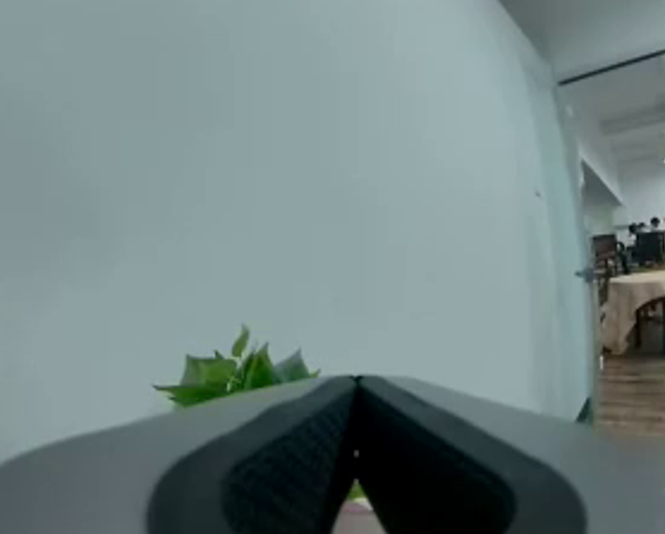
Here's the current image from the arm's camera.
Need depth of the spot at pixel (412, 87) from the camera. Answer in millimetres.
The camera is 832mm from the spot at pixel (412, 87).
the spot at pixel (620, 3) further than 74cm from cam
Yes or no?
Yes
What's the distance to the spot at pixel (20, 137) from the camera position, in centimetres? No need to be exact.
Its depth is about 31cm.
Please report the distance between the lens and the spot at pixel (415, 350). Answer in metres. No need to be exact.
It's roughly 0.77m from the lens.
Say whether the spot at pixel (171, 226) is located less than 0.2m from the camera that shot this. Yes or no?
No
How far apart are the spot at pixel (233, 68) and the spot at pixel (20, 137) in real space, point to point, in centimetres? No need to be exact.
I get 31cm.
